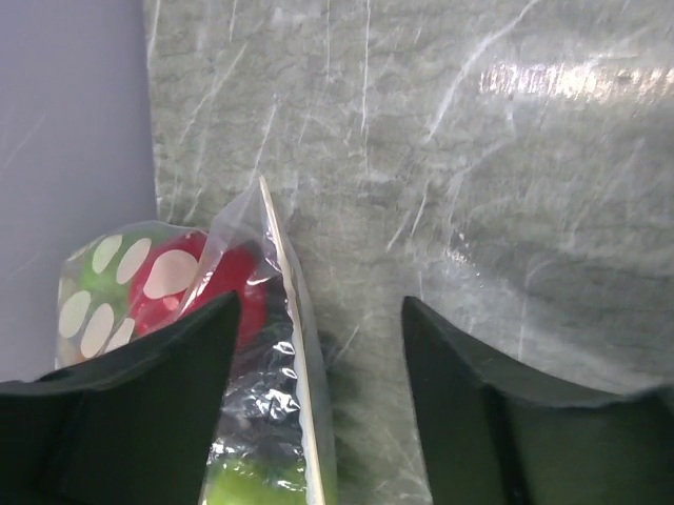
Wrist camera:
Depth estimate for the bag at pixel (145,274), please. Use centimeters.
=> 23.5 centimeters
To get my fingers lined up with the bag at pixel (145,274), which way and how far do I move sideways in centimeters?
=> Left by 10.4 centimeters
